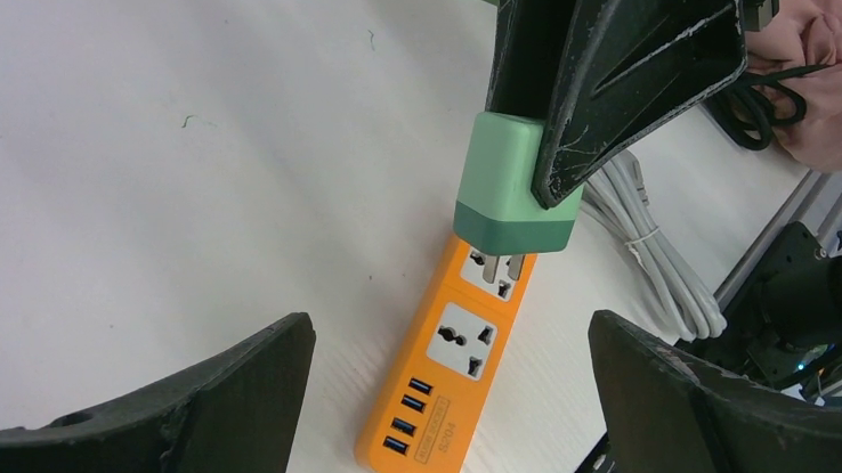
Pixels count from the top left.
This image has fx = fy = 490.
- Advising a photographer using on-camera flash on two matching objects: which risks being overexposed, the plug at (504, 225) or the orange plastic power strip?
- the plug
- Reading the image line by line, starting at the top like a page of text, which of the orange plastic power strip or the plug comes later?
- the orange plastic power strip
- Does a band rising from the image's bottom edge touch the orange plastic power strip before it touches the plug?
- yes
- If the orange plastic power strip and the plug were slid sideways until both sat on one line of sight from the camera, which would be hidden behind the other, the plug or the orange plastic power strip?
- the orange plastic power strip
